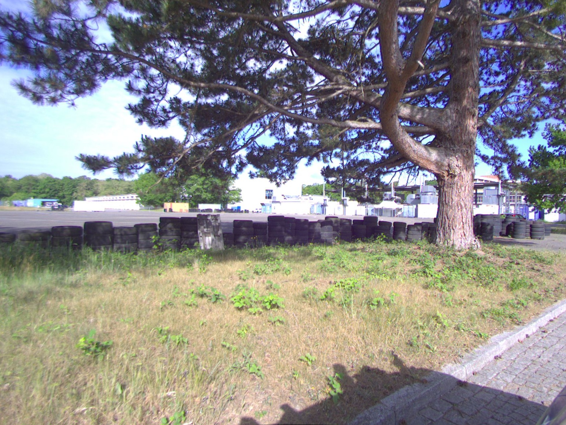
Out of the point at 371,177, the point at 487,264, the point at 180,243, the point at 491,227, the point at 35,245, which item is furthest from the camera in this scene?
the point at 491,227

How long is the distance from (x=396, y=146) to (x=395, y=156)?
288 centimetres

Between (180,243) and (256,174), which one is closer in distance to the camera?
(180,243)

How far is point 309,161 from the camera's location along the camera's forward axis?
539 inches

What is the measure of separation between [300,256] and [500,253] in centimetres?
506

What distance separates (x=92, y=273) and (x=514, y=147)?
46.8ft

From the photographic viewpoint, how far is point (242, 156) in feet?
36.7

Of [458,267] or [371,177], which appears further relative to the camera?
[371,177]

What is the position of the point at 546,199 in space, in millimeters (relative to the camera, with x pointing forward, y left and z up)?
(26070, -20227, 918)

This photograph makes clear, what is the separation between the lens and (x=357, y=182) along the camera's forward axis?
56.3 ft

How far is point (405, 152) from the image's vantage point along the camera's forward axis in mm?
8691

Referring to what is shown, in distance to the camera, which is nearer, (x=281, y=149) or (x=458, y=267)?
(x=458, y=267)

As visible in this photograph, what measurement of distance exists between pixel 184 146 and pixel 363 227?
9.59m

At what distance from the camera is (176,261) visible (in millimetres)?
7525

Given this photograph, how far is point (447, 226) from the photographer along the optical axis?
30.7 feet

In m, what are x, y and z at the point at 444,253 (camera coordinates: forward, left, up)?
(8.78, -4.12, -0.99)

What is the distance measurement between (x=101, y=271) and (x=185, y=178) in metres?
2.81

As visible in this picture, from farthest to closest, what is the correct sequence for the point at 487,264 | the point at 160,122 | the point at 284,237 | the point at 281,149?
the point at 284,237 → the point at 281,149 → the point at 160,122 → the point at 487,264

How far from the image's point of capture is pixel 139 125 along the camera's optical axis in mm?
7821

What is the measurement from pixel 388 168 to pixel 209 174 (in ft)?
19.0

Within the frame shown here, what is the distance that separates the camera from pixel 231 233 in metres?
11.7

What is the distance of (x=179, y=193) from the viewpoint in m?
8.31

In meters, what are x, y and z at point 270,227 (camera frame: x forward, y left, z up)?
(12.71, 0.42, -0.51)
